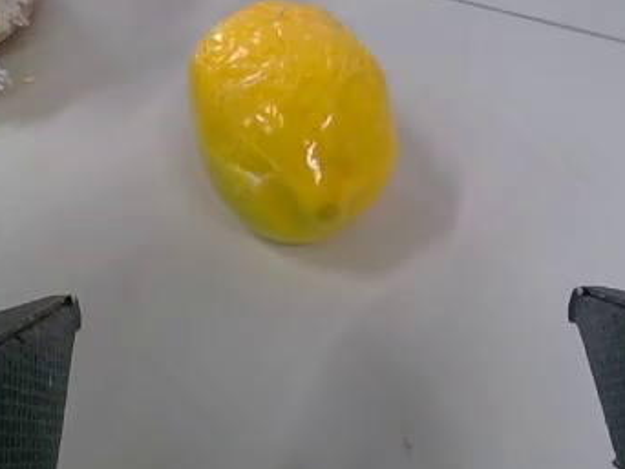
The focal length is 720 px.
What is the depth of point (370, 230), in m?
0.19
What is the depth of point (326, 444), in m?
0.15
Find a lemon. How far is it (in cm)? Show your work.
Pixel: (295, 119)
Edges: (200, 144), (390, 96)
Apparent size = √((390 − 200)² + (144 − 96)²) = 196 px
True size ≈ 5.0 cm
Depth = focal length × true size / apparent size = 720 × 5.0 / 196 = 18.4 cm
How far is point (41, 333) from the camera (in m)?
0.09
